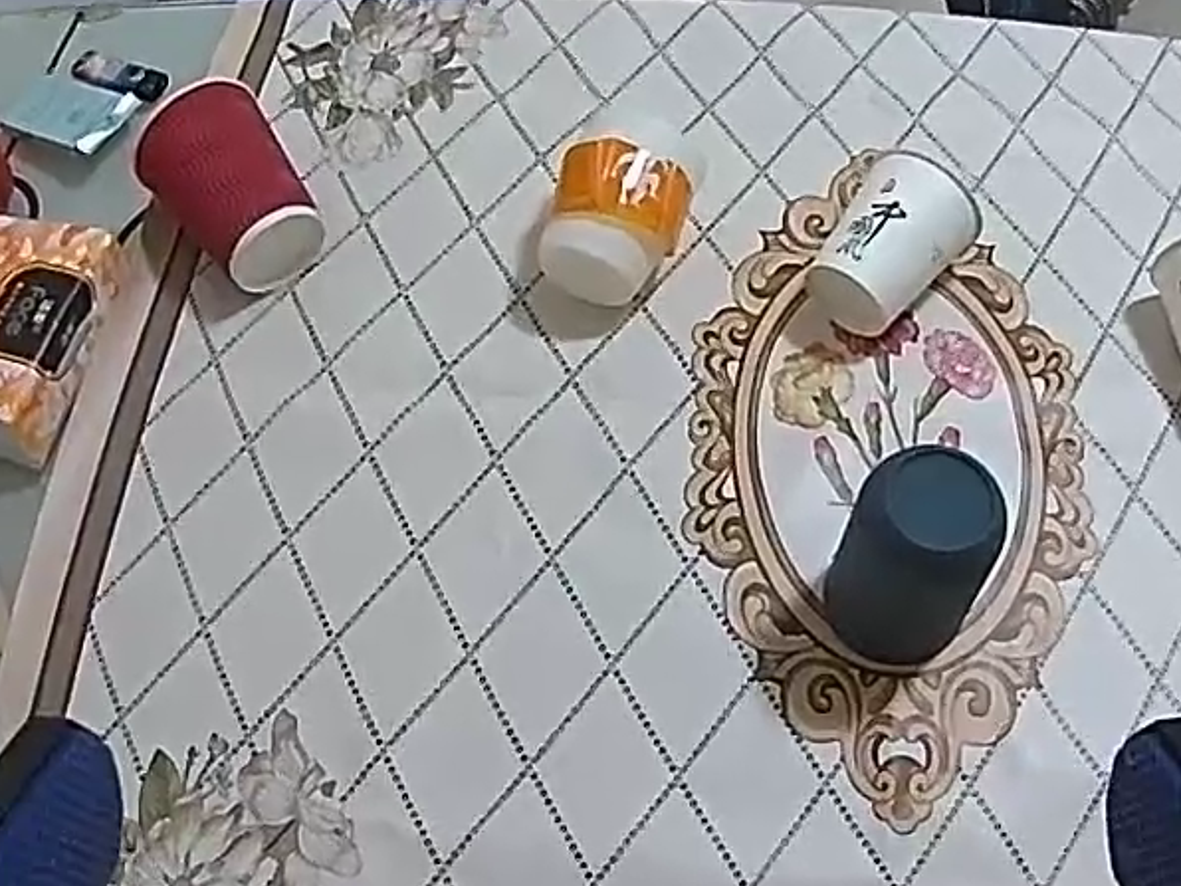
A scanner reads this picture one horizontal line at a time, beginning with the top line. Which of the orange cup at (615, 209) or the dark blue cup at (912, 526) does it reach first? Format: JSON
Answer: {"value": "the orange cup"}
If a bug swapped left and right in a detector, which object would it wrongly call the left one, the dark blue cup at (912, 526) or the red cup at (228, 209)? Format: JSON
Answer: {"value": "the dark blue cup"}
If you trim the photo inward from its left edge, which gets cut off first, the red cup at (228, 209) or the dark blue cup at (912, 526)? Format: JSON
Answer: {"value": "the red cup"}
